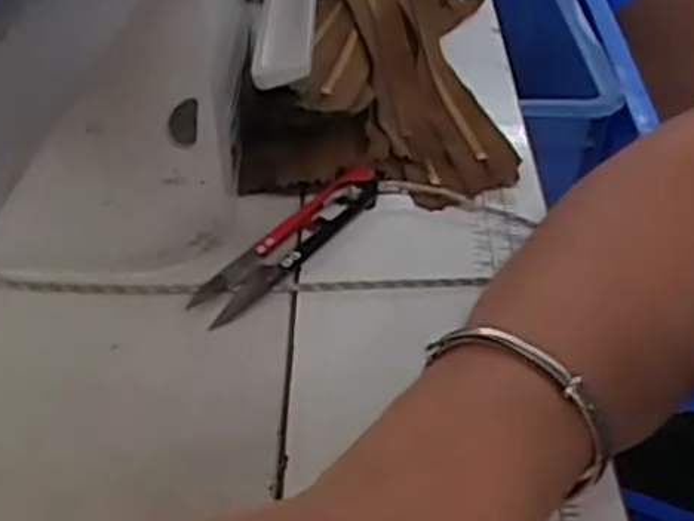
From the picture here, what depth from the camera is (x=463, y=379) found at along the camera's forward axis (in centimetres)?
26.2

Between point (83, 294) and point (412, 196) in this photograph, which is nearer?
point (83, 294)

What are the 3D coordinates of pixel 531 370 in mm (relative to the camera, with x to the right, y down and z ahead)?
(53, 32, 260)

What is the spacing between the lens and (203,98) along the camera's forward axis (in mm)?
333

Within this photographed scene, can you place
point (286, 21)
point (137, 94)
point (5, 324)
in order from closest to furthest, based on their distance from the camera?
point (137, 94) → point (5, 324) → point (286, 21)

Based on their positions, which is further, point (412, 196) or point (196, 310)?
point (412, 196)

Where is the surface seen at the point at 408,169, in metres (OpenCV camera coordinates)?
(0.029, -0.043, 0.424)

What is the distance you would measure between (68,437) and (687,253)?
8.75 inches

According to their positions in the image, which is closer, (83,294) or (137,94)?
(137,94)

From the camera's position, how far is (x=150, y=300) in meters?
0.36

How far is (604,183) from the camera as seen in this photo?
0.34m

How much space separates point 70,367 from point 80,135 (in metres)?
0.08

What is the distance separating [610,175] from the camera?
344 mm

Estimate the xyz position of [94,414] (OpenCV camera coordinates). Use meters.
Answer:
(-0.087, 0.053, 0.317)

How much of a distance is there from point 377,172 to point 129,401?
0.15 m

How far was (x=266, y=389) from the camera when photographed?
1.061ft

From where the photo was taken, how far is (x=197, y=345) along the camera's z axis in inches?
13.37

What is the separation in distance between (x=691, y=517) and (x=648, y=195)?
0.52 meters

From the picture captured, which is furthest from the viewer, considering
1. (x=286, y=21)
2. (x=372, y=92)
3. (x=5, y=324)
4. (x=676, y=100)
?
(x=676, y=100)

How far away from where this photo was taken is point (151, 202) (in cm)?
34.6

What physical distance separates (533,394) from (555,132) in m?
0.38

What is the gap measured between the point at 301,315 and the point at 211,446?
0.229 feet

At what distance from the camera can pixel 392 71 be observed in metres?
0.45
